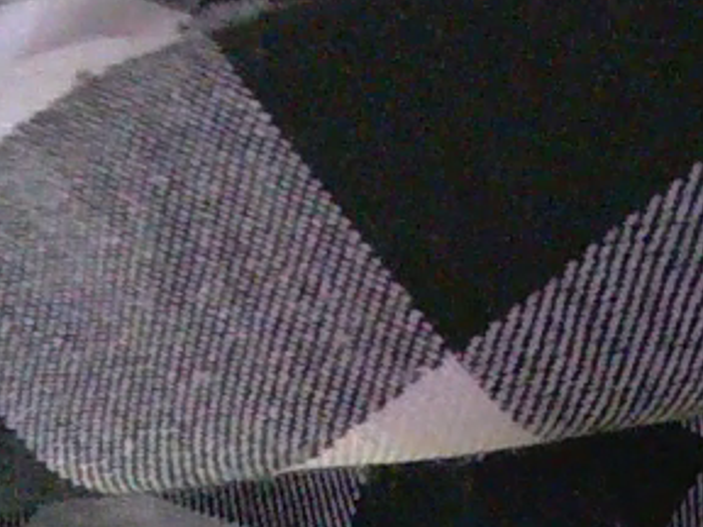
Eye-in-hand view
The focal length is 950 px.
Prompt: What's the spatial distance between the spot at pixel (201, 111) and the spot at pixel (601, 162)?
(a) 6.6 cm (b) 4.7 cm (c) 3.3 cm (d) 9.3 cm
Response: c

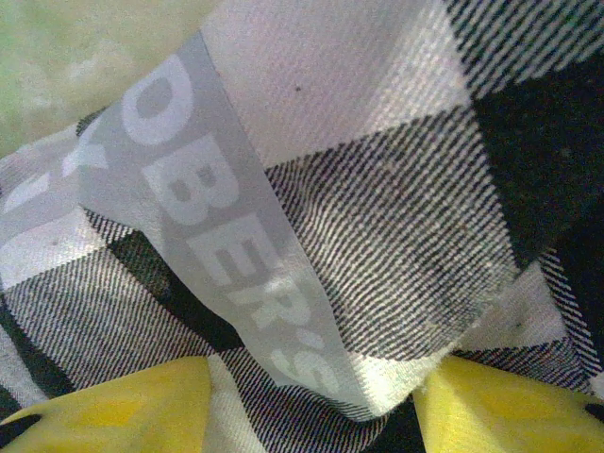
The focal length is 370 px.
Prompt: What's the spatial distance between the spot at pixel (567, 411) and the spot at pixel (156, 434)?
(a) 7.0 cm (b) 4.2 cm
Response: a

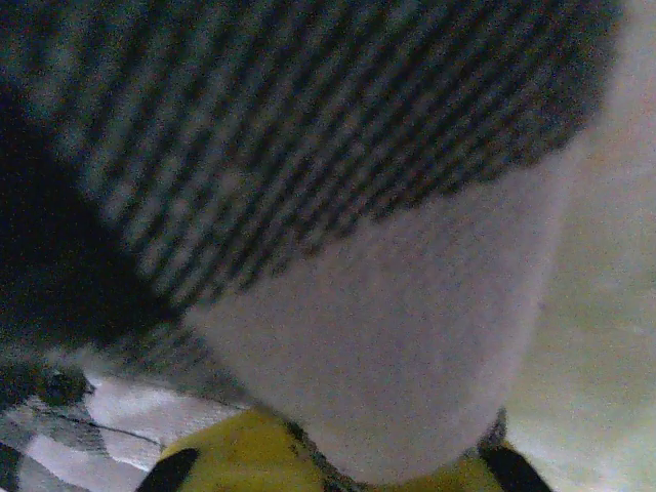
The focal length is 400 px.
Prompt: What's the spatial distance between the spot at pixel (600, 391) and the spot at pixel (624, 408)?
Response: 0.6 cm

